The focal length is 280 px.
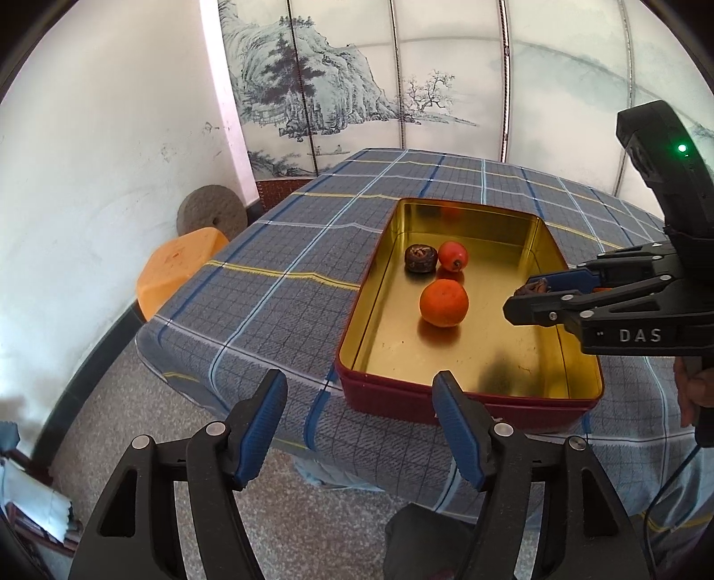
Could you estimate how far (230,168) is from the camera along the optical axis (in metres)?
1.48

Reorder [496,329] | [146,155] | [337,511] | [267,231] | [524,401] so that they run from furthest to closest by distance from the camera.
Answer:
[146,155]
[337,511]
[267,231]
[496,329]
[524,401]

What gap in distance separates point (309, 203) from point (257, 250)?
0.14 meters

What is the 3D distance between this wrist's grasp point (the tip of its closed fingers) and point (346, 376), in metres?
0.02

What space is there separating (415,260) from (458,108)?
94.4 centimetres

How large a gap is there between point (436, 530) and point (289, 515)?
544 millimetres

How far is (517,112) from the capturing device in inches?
25.87

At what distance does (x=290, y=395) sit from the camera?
19.3cm

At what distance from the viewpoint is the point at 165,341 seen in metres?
0.24

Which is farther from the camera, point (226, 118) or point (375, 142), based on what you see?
point (226, 118)

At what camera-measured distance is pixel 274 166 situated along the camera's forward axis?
145.9 cm

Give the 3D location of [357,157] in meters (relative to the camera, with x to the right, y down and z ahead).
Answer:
(-0.001, -0.367, 0.632)

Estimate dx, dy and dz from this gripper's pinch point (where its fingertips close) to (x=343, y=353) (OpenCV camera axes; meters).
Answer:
(-0.008, -0.003, 0.036)

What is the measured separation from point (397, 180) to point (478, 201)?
6.48 inches

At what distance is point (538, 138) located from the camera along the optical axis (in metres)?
0.69

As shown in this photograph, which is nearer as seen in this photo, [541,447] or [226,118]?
[541,447]

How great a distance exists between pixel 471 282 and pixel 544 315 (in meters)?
0.13

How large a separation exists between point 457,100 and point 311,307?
1030mm

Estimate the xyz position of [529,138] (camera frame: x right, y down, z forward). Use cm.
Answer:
(60.6, -58.0, 70.3)

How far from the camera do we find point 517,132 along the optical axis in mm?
710

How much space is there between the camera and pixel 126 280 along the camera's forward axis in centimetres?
103.7

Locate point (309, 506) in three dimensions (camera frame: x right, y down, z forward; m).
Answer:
(-0.136, 0.567, 0.598)

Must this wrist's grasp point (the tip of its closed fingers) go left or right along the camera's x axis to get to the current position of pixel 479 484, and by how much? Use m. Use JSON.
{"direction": "right", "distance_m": 0.034}

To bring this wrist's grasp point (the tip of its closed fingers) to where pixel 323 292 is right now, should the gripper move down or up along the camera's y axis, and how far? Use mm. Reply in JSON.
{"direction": "up", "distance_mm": 43}

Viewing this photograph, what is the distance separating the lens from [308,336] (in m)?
0.23

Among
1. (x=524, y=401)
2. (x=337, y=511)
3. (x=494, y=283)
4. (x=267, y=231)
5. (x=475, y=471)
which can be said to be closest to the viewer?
(x=475, y=471)

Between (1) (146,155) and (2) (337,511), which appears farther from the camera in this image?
(1) (146,155)
